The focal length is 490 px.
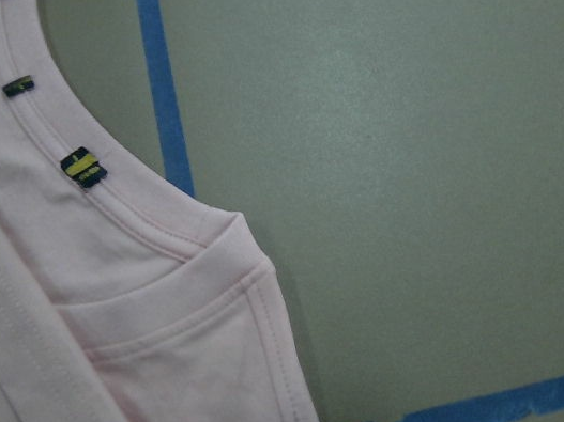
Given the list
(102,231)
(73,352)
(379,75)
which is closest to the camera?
(73,352)

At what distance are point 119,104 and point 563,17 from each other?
0.664 feet

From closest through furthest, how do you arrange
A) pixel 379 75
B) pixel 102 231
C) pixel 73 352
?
pixel 73 352, pixel 102 231, pixel 379 75

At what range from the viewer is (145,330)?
17.0 centimetres

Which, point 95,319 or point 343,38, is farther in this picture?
point 343,38

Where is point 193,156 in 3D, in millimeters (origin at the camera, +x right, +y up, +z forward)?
(-36, 22, 197)

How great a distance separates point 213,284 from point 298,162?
59 millimetres

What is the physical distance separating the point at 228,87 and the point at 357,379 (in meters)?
0.127

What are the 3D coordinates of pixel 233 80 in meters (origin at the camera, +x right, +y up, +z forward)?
(-0.021, 0.056, 0.211)

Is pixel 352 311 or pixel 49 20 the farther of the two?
pixel 49 20

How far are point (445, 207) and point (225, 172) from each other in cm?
8.7

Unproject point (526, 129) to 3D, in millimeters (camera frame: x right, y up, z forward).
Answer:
(100, 33, 208)

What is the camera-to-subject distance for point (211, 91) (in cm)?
20.9

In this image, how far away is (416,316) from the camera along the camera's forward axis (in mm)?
178

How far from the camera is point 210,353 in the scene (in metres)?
0.167

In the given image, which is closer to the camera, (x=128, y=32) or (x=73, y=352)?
(x=73, y=352)

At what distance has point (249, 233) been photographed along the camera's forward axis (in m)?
0.182

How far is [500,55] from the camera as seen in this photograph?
0.221 m

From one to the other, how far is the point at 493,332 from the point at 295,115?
0.111 meters

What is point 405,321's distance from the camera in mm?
177

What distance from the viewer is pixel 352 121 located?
0.676 ft

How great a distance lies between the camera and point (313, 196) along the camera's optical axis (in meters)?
0.193

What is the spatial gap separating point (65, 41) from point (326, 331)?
167 millimetres
